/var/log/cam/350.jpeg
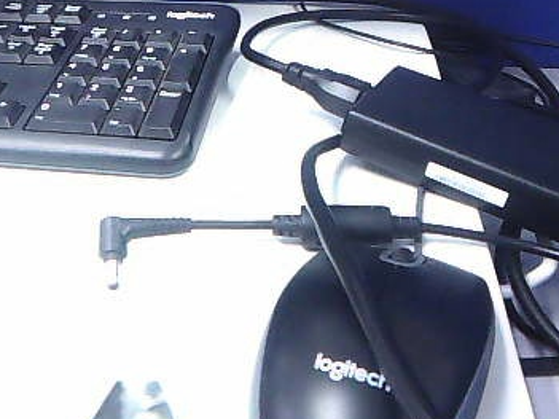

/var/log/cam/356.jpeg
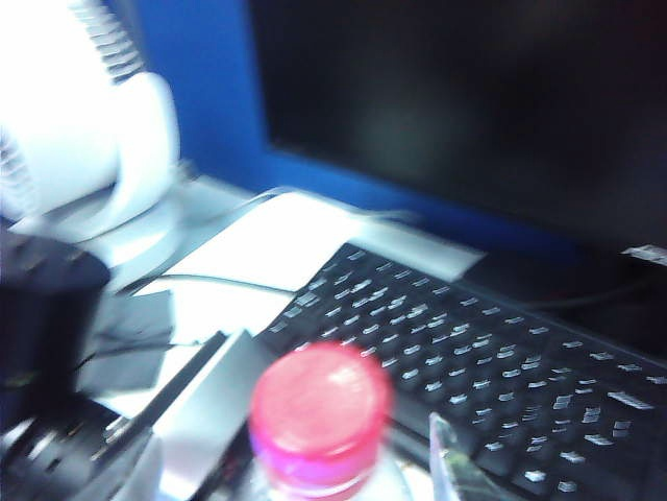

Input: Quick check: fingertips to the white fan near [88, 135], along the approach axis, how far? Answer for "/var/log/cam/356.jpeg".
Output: 36.9 centimetres
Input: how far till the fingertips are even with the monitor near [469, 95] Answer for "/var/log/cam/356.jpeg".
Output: 23.6 centimetres
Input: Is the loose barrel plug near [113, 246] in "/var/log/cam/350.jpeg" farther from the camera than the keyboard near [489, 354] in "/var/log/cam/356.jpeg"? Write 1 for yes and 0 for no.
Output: 0
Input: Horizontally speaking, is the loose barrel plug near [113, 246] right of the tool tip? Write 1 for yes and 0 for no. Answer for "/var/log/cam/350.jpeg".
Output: 0
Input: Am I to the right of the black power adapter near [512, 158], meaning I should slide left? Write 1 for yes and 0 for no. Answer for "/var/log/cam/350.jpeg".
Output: 0
